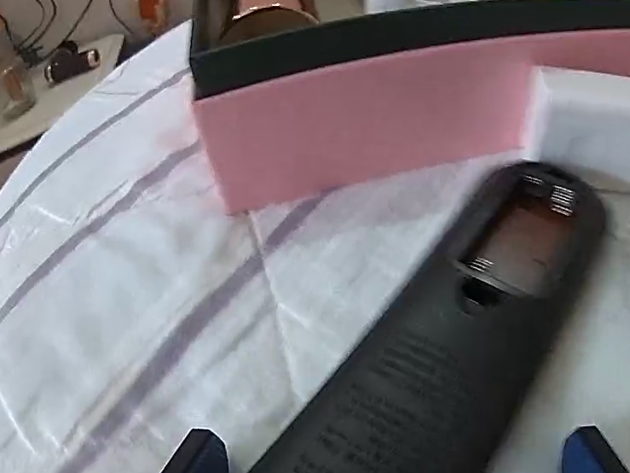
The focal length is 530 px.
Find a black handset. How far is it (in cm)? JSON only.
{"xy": [412, 410], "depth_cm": 11.3}
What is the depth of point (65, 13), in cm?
92.0
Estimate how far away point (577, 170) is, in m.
0.165
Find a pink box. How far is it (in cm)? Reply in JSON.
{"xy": [488, 111], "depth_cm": 16.8}
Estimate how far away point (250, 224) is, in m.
0.166
